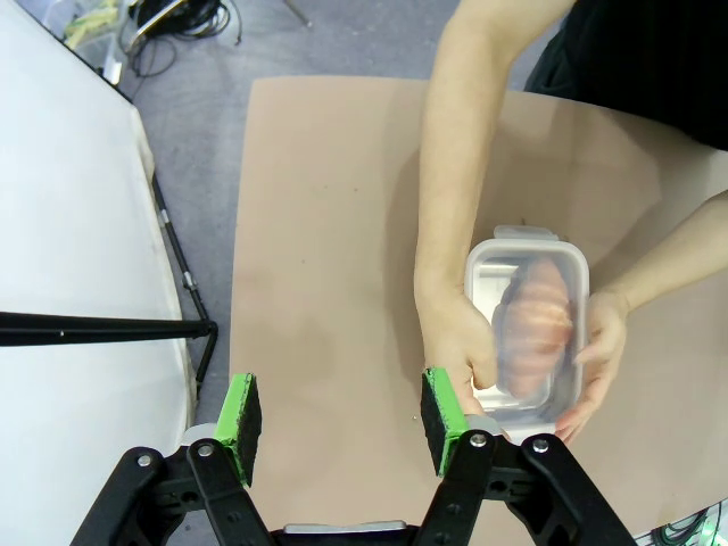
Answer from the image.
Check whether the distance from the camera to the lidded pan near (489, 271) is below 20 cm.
No
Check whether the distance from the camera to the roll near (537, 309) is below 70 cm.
Yes
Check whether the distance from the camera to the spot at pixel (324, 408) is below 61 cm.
Yes
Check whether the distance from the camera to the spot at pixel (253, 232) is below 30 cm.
No
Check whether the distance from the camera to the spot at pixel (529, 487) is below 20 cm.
Yes
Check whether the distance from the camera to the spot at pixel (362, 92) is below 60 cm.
Yes
